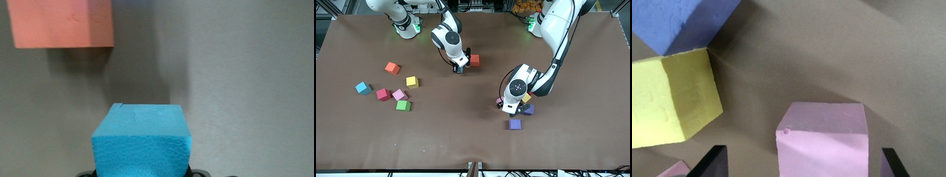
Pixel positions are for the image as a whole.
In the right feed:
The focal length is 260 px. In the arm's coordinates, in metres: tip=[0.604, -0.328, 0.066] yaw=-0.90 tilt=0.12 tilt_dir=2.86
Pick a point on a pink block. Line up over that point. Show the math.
Pink block: at (823, 158)
Spot straight below the gripper: (807, 153)
Gap right in the picture ≈ 0.011 m
Gap up in the picture ≈ -0.002 m
Picture right, in the arm's axes = (cos(yaw), sin(yaw)) = (cos(-0.90), sin(-0.90)) = (0.622, -0.783)
Picture up, in the arm's axes = (-sin(yaw), cos(yaw)) = (0.783, 0.622)
Move = gap right × picture right + gap up × picture up = 0.011 × (0.622, -0.783) + (-0.002) × (0.783, 0.622) = (0.005, -0.010) m
New position = tip + move = (0.604, -0.328) + (0.005, -0.010) = (0.609, -0.338) m
Distance to move = √(0.005² + (-0.010)²) = 0.011 m
Lined up before moving (within 0.02 m)? 0.011 < 0.02, so yes
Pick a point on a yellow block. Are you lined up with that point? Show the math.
Yellow block: at (660, 99)
Spot straight below the gripper: (807, 153)
Gap right in the picture ≈ -0.104 m
Gap up in the picture ≈ 0.036 m
Picture right, in the arm's axes = (cos(yaw), sin(yaw)) = (cos(-0.90), sin(-0.90)) = (0.622, -0.783)
Picture up, in the arm's axes = (-sin(yaw), cos(yaw)) = (0.783, 0.622)
Move = gap right × picture right + gap up × picture up = -0.104 × (0.622, -0.783) + 0.036 × (0.783, 0.622) = (-0.036, 0.104) m
New position = tip + move = (0.604, -0.328) + (-0.036, 0.104) = (0.568, -0.224) m
Distance to move = √((-0.036)² + 0.104²) = 0.110 m
Lined up (within 0.02 m)? 0.110 ≥ 0.02, so no
